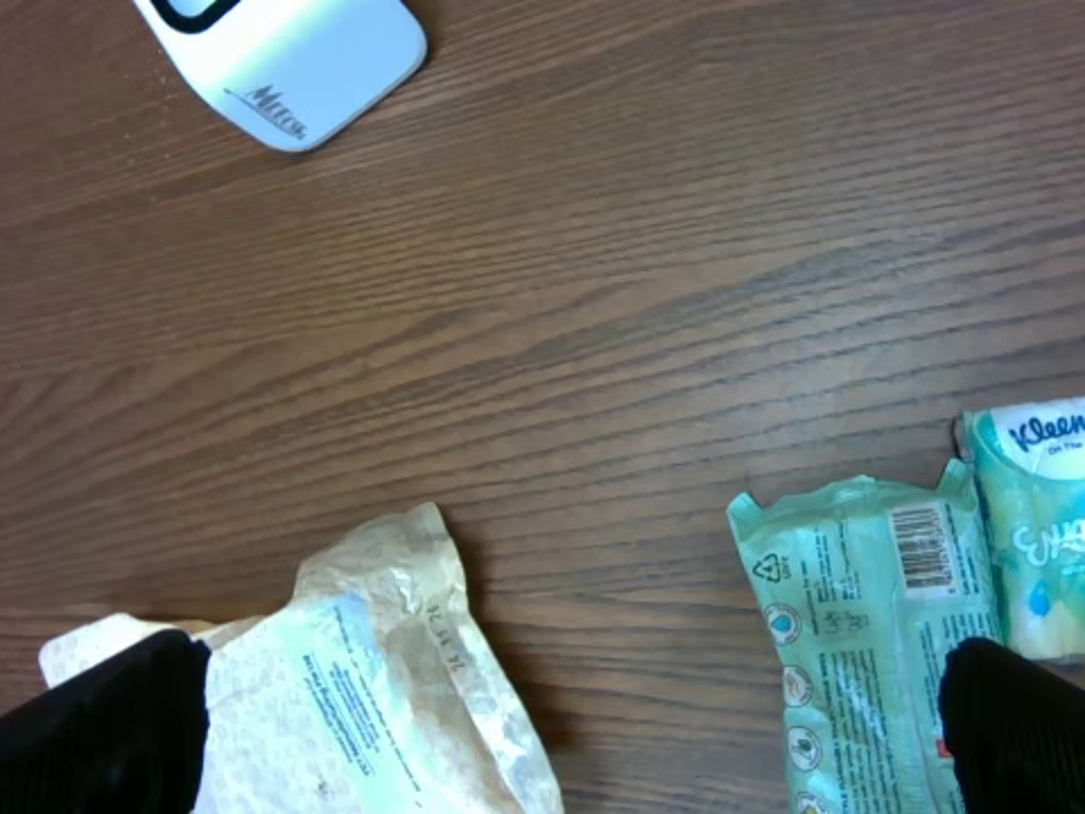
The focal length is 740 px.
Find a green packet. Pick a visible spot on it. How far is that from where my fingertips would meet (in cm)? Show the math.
Where the fingertips would meet: pixel (590, 672), depth ≈ 9.5 cm
Green packet: pixel (862, 552), depth ≈ 23.3 cm
Forward = object depth - fingertip depth = 23.3 - 9.5 = 13.8 cm
Right of the fingertips ≈ 8.6 cm
Down from the fingertips ≈ 1.3 cm
Distance = √(forward² + right² + down²) = √(13.8² + 8.6² + 1.3²) = 16.3 cm
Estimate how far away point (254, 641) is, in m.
0.265
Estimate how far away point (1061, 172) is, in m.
0.241
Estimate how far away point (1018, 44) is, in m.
0.248
